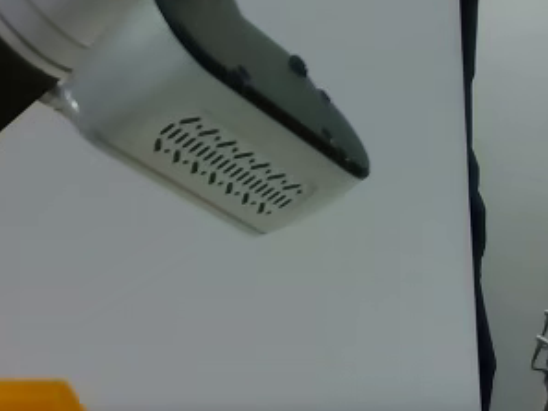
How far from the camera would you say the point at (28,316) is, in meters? 0.893
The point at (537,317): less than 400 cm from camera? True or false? True
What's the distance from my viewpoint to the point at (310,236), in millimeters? 841
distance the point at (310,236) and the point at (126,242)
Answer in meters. 0.145
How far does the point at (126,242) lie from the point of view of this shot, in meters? 0.870
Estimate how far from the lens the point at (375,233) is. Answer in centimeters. 83.2
